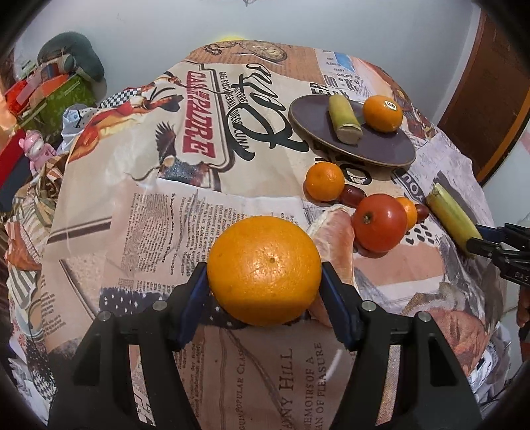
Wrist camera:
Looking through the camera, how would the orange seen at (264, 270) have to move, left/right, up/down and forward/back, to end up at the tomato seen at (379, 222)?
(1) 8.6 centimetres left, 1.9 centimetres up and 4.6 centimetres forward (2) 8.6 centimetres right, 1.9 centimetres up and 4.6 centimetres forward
(2) 8.6 centimetres right, 1.9 centimetres up and 4.6 centimetres forward
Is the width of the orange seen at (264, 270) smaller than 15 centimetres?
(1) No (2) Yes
(2) Yes
